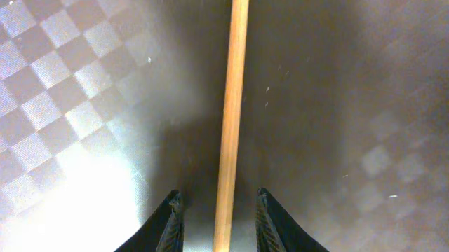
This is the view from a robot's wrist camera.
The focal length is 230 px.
approach-axis distance from fingertips to the stick @ x=239, y=16 (cm) ... 3.5
the stick @ x=239, y=16 horizontal offset from tool tip (cm; use signs: + is right) ... 0.7
Image up/down needed from the tool axis for the stick @ x=239, y=16 ... up
